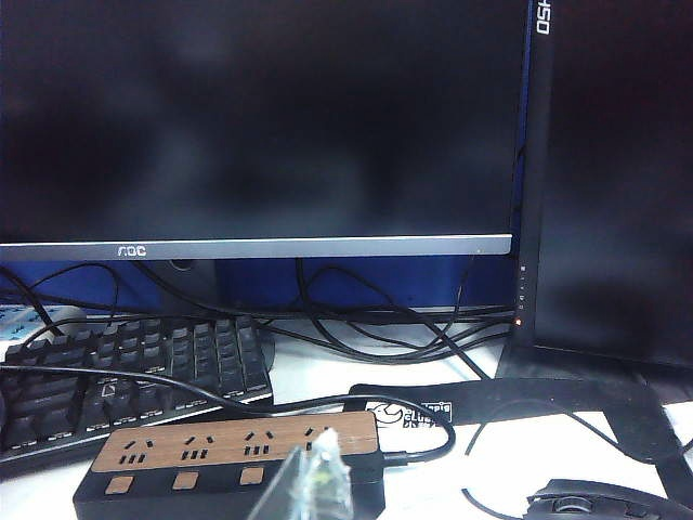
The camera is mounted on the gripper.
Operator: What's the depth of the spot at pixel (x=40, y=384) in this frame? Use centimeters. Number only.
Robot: 40
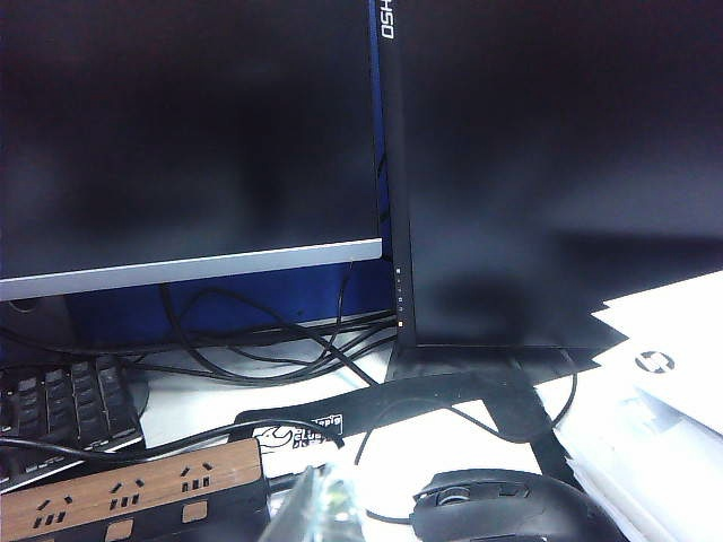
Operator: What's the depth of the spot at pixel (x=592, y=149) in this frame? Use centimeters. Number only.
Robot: 39
